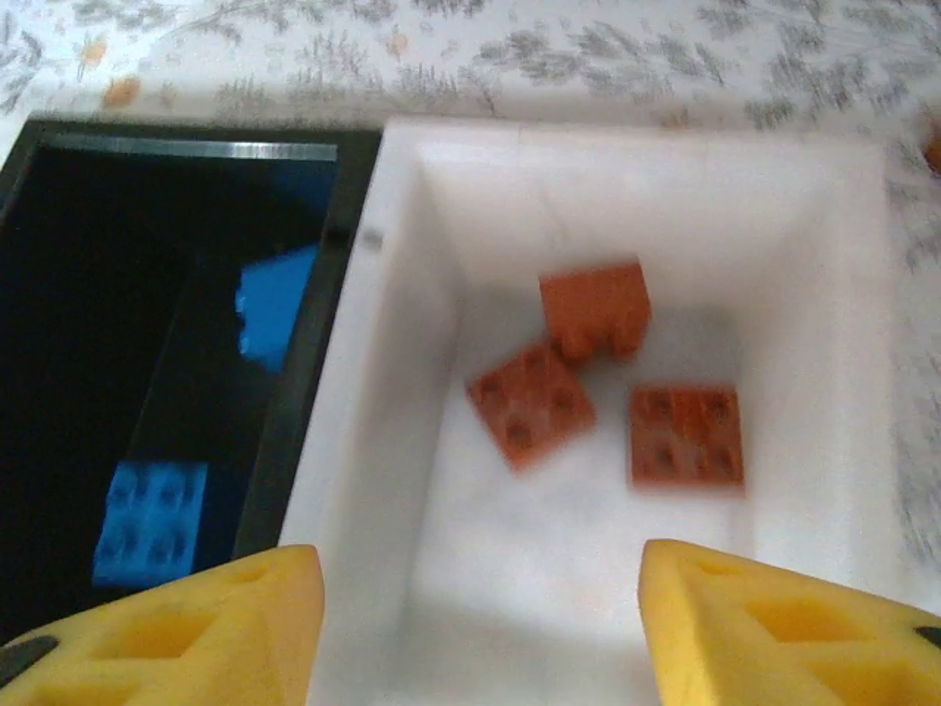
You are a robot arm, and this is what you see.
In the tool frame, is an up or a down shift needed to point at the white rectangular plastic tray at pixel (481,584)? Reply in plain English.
It's down in the gripper's frame.
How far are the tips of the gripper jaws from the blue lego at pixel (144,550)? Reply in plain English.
Something like 125 mm.
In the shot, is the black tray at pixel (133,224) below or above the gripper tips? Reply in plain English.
The black tray at pixel (133,224) appears above the gripper tips in the shot.
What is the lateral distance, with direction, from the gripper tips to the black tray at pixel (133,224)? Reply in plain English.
About 123 mm to the left, I think.
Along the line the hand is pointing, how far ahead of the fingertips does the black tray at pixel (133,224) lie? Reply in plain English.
The black tray at pixel (133,224): 136 mm.
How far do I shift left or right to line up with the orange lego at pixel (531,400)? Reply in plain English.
Something like 17 mm to the right.
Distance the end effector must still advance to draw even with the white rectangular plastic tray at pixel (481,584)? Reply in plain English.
Looks like 67 mm.
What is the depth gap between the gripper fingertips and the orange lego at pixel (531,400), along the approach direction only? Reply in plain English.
The orange lego at pixel (531,400): 87 mm.
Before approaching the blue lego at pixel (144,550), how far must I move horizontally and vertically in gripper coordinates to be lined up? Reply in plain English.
Go 98 mm to the left and 52 mm down.
